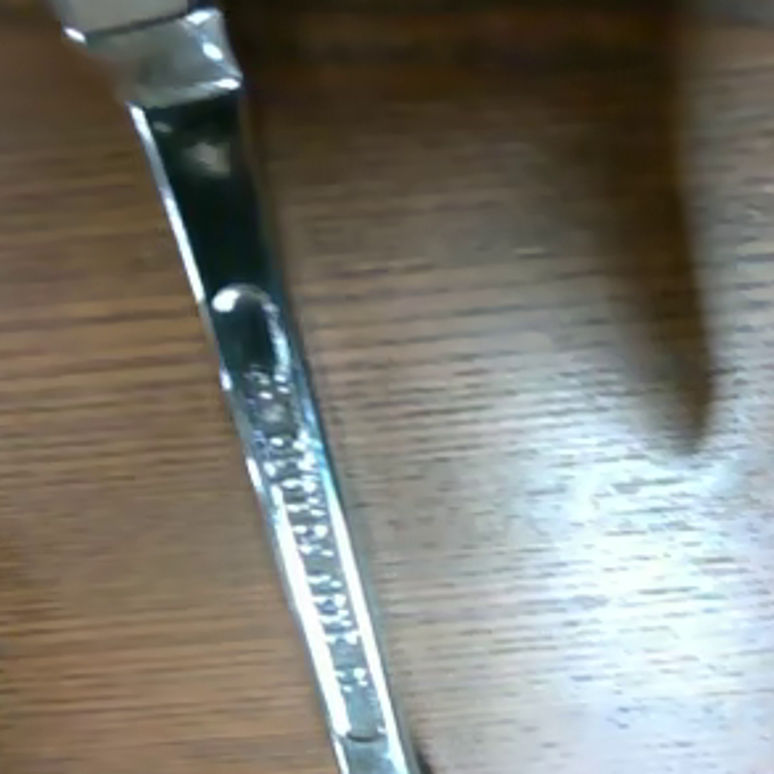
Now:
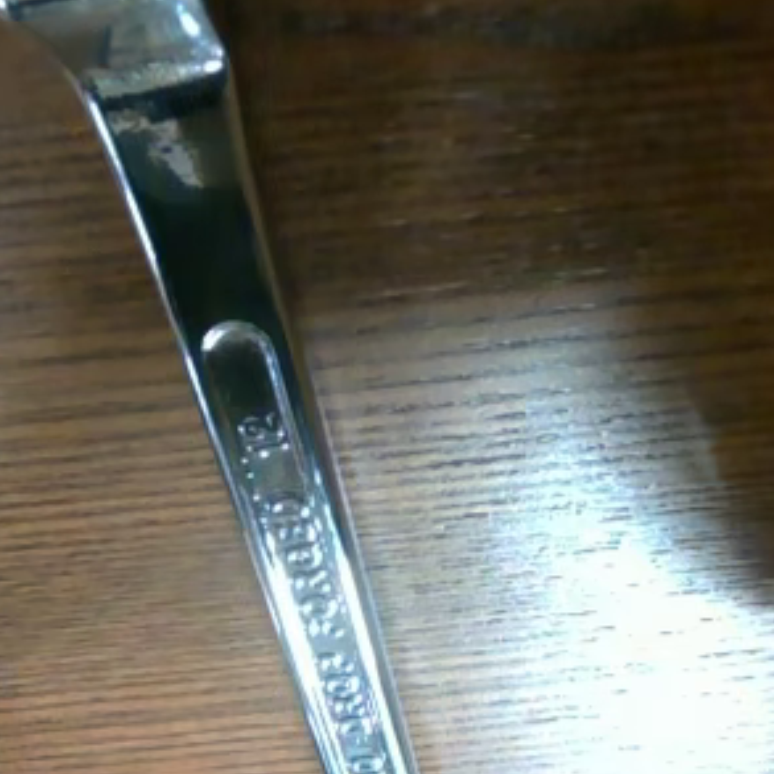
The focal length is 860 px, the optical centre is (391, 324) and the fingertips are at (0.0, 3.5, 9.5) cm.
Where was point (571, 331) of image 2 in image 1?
[518, 301]
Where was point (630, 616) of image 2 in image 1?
[577, 555]
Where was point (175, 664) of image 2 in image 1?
[189, 591]
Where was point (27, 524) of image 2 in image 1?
[68, 461]
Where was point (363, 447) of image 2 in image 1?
[348, 398]
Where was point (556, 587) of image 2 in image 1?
[513, 526]
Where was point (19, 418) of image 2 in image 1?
[68, 369]
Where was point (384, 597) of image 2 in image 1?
[367, 532]
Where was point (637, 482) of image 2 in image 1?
[579, 432]
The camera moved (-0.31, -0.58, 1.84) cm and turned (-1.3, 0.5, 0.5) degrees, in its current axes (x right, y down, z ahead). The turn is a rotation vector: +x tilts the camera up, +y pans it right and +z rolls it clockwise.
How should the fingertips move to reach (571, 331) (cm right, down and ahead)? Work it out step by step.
Same point in image 1: (518, 301)
Lens distortion: small
With the camera's turn undone = (518, 301) rotated by (1.3, -0.5, -0.5) degrees = (510, 280)
Parallax in x = 510 - 571 = -61 px
Pixels from centre = 510 - 391 = 119 px
Depth = (focal length · move right - pixels from centre · move ahead) / parallax = (860 · (-0.31) - 119 · 1.84) / (-61) = (-266.6 - 218.96) / (-61) = -485.56 / (-61) = 8.0 cm
Right of the camera = (x - centre x) · depth / focal length = (571 - 391) · 8.0 / 860 = 1.7 cm
Down from the camera = (y - centre y) · depth / focal length = (331 - 324) · 8.0 / 860 = 0.1 cm
Offset = (right, down, depth) - fingertips = (1.7, 0.1, 8.0) - (0.0, 3.5, 9.5) = (1.7, -3.4, -1.5) cm
Between the fingers? no
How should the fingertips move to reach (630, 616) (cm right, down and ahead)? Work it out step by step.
Same point in image 1: (577, 555)
Lens distortion: small
With the camera's turn undone = (577, 555) rotated by (1.3, -0.5, -0.5) degrees = (570, 532)
Parallax in y = 532 - 616 = -84 px
Pixels from centre = 532 - 324 = 208 px
Depth = (focal length · move down - pixels from centre · move ahead) / parallax = (860 · (-0.58) - 208 · 1.84) / (-84) = (-498.8 - 382.72) / (-84) = -881.52 / (-84) = 10.5 cm
Right of the camera = (x - centre x) · depth / focal length = (630 - 391) · 10.5 / 860 = 2.9 cm
Down from the camera = (y - centre y) · depth / focal length = (616 - 324) · 10.5 / 860 = 3.6 cm
Offset = (right, down, depth) - fingertips = (2.9, 3.6, 10.5) - (0.0, 3.5, 9.5) = (2.9, 0.1, 1.0) cm
Between the fingers? maybe
